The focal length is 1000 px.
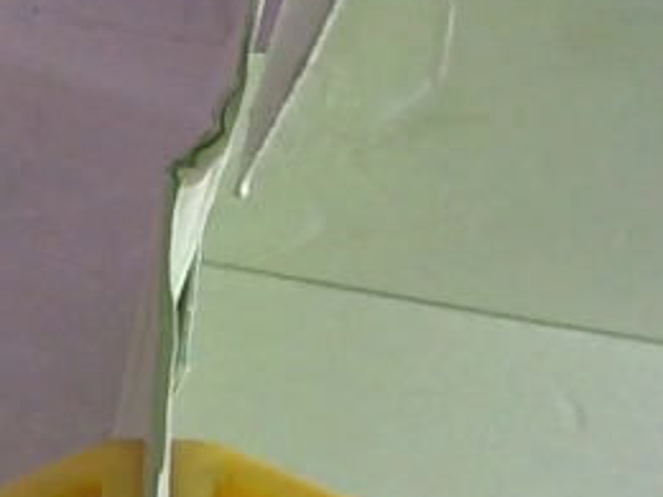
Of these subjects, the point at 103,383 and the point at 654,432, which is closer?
the point at 103,383

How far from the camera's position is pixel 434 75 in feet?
0.419

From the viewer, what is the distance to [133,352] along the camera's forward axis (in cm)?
16.4

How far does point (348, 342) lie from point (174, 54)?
2.66 inches

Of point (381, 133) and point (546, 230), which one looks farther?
point (546, 230)

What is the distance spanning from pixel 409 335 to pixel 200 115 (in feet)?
0.188

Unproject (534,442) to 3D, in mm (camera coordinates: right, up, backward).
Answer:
(34, -33, -185)

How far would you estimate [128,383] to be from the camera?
0.537 ft

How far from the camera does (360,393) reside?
178 millimetres

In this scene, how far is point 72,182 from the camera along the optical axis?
7.03 inches

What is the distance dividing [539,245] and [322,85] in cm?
5.5

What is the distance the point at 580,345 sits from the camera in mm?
196

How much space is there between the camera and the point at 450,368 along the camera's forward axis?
0.185 m

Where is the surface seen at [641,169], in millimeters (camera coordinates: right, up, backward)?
(42, 11, -147)

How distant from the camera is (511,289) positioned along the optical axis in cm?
18.2

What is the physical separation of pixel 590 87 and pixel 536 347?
7.3 cm

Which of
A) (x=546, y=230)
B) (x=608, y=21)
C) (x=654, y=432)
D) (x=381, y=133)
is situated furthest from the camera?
(x=654, y=432)

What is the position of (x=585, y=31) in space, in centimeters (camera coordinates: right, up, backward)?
(2.9, 2.5, -12.0)

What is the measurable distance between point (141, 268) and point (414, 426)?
54 mm

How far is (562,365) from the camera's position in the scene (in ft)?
0.634

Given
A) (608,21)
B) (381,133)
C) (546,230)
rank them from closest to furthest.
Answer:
(608,21) < (381,133) < (546,230)
